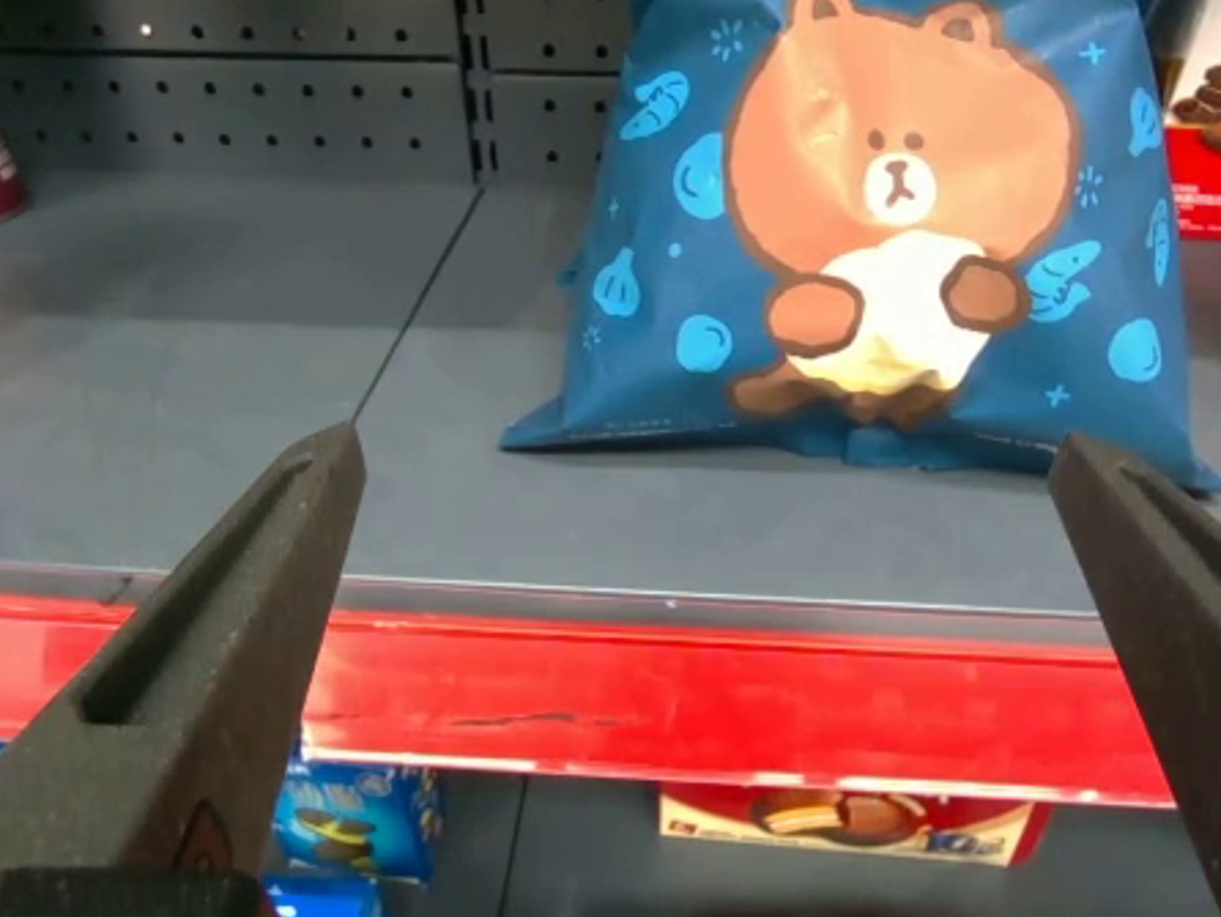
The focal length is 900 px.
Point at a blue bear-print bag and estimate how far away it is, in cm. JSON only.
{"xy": [877, 291], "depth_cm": 23.8}
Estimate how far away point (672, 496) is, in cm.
26.6
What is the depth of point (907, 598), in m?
0.232
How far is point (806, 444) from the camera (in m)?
0.279
